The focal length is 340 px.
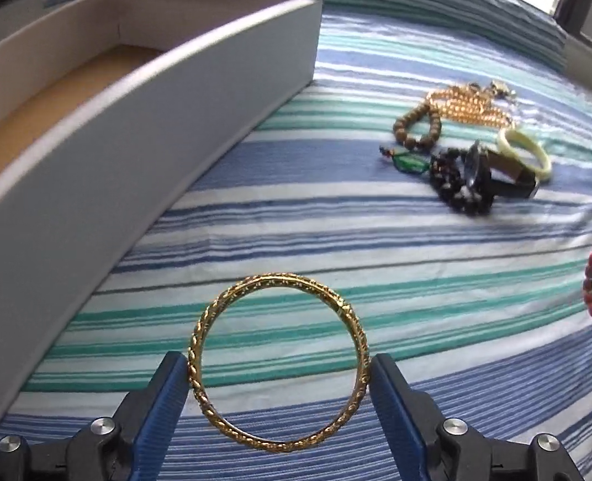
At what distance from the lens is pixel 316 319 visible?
18.6 centimetres

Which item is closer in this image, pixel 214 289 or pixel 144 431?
pixel 144 431

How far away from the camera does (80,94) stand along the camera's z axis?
11.77 inches

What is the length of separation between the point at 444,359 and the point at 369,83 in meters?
0.301

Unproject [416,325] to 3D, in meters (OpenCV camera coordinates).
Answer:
(0.072, 0.049, 0.190)

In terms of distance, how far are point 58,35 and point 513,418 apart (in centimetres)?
57.6

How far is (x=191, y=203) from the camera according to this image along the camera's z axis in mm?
224

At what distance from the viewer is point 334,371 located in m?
0.170

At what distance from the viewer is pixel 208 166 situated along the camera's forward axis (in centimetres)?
24.3

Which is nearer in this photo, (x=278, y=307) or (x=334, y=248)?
(x=278, y=307)

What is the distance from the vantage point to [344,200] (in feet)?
0.788

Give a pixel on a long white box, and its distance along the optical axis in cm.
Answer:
[70, 171], 13.0 cm

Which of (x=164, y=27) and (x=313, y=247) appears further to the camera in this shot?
(x=164, y=27)

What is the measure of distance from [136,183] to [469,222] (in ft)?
0.776

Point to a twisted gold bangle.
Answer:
[225, 304]

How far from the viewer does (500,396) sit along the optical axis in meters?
0.166

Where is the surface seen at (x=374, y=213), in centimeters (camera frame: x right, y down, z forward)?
(5.5, -1.9, 23.5)

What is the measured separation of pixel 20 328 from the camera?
0.130m

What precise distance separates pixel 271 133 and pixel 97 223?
16.3cm
